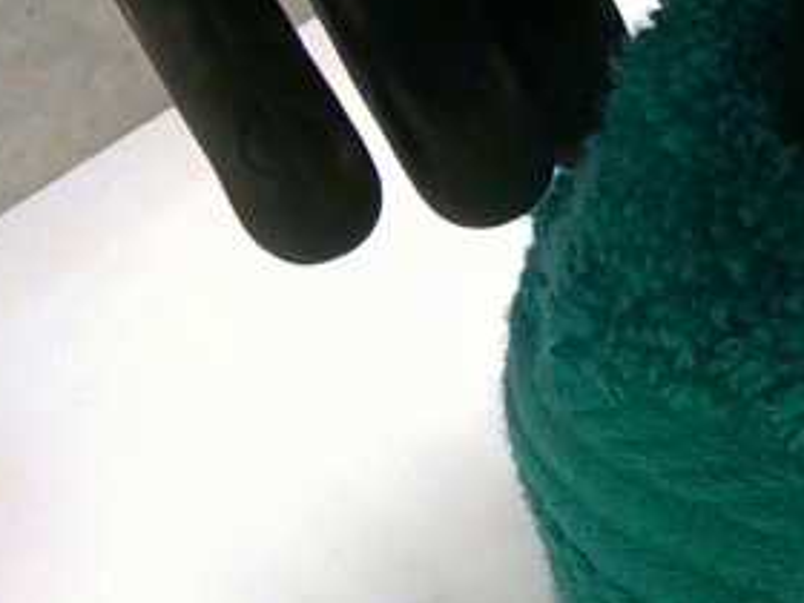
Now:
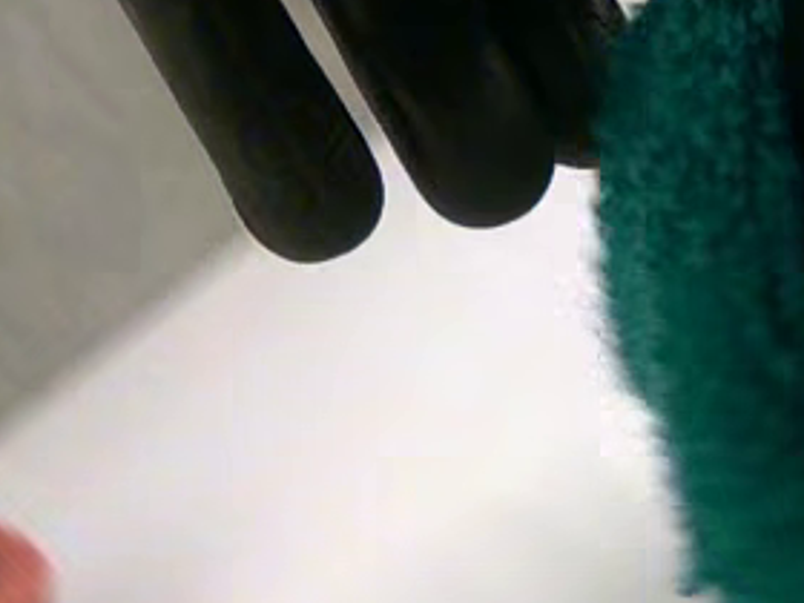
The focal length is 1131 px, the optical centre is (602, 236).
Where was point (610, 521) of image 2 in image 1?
[412, 452]
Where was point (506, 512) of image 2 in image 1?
[311, 439]
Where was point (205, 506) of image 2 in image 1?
[9, 420]
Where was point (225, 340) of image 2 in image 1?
[57, 253]
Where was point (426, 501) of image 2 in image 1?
[233, 424]
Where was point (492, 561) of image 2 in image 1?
[289, 487]
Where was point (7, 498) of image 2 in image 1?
out of view
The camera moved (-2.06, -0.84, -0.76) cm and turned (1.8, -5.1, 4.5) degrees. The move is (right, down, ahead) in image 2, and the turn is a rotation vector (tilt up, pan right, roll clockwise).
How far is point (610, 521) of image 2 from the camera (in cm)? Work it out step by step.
In image 1: (412, 452)
Lens distortion: small
Corrected for the turn = (412, 452) rotated by (-1.8, 5.1, -4.5) degrees = (532, 497)
Shift in x = 532 - 610 = -78 px
Pixels from centre = 532 - 602 = -70 px
Depth = (focal length * move right - pixels from centre * move ahead) / shift = (1131 * (-2.06) - (-70) * (-0.76)) / (-78) = (-2329.86 - 53.2) / (-78) = -2383.06 / (-78) = 30.6 cm
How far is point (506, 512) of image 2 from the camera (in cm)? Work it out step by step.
In image 1: (311, 439)
Lens distortion: small
Corrected for the turn = (311, 439) rotated by (-1.8, 5.1, -4.5) degrees = (432, 490)
Shift in x = 432 - 506 = -74 px
Pixels from centre = 432 - 602 = -170 px
Depth = (focal length * move right - pixels from centre * move ahead) / shift = (1131 * (-2.06) - (-170) * (-0.76)) / (-74) = (-2329.86 - 129.2) / (-74) = -2459.06 / (-74) = 33.2 cm
